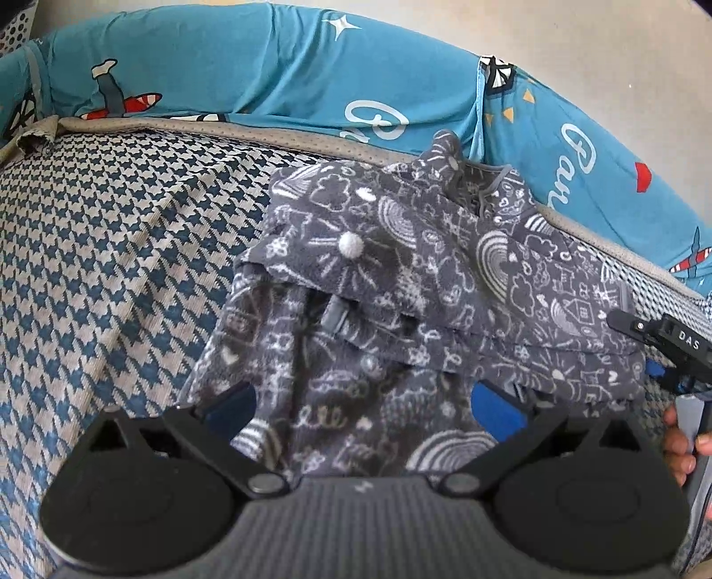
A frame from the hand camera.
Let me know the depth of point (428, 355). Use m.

0.199 m

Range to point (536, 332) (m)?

0.234 m

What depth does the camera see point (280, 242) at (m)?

0.192 m

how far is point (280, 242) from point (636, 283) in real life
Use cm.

53.1 cm

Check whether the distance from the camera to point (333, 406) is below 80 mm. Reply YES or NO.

NO

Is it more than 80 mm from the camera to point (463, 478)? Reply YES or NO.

NO

